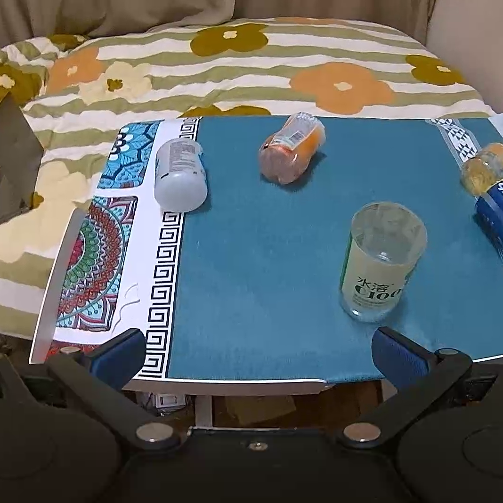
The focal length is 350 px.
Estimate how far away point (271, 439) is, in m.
0.061
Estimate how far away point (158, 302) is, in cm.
34.7
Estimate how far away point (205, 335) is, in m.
0.328
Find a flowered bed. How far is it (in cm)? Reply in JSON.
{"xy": [219, 56], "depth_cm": 99.1}
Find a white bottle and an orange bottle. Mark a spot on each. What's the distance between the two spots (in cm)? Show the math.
White bottle: pixel (180, 174), depth ≈ 36.9 cm
Orange bottle: pixel (292, 148), depth ≈ 39.1 cm
Difference across the image ≈ 12.8 cm
Depth difference = 39.1 - 36.9 = 2.2 cm
Straight-line distance = √(difference across the image² + depth difference²) = √(12.8² + 2.2²) = 13.0 cm
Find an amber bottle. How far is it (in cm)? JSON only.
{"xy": [487, 167], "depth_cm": 39.3}
